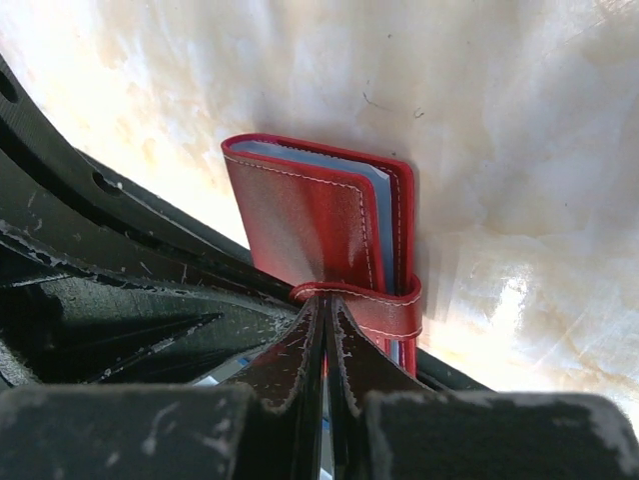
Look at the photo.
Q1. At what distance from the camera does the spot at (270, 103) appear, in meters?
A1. 0.161

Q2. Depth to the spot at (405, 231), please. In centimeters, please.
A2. 13.9

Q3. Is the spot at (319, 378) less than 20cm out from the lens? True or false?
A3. true

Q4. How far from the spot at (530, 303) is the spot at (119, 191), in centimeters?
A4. 12.7

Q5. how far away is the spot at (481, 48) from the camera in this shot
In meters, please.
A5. 0.102

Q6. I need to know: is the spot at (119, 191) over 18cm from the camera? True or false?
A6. false

